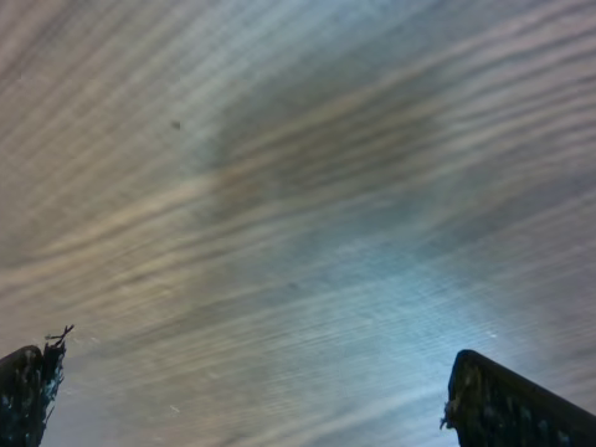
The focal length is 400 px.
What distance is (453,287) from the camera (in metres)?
0.209

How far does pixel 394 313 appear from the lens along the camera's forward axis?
21.8cm

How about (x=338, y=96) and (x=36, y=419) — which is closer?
(x=36, y=419)

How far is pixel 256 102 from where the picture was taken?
0.186 meters

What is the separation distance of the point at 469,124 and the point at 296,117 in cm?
7.5

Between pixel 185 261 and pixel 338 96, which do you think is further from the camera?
pixel 185 261

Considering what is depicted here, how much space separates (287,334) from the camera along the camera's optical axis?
0.229 meters

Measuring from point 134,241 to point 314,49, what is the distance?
0.137 metres

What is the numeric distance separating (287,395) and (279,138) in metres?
0.154

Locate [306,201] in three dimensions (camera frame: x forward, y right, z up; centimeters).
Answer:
(20.1, 0.3, 1.1)

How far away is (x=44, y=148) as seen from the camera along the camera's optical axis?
0.667 feet

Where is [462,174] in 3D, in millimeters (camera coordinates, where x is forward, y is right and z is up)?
(190, 73, 22)

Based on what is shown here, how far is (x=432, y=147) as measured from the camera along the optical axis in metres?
0.187

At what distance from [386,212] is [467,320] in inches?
2.84

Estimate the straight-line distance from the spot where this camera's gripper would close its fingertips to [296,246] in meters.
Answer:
0.118

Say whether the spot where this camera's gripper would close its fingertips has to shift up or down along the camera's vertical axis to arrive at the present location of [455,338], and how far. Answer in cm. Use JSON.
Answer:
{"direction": "down", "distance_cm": 2.6}

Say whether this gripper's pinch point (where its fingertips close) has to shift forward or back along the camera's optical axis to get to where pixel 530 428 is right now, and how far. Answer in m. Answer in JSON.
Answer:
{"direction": "back", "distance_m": 0.020}

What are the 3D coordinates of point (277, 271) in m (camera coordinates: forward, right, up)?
(0.216, -0.011, -0.025)

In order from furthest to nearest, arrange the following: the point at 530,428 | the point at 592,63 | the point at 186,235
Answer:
the point at 186,235 → the point at 592,63 → the point at 530,428

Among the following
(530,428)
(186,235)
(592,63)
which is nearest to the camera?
(530,428)

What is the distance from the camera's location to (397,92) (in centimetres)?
18.0

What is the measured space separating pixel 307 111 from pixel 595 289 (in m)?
0.159

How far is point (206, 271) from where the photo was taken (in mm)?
220

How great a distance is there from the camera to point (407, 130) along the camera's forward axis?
7.28 inches

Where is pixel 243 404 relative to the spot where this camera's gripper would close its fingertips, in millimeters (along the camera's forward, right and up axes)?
(157, -24, -79)

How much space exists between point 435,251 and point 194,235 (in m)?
0.123

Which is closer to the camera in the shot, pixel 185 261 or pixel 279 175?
pixel 279 175
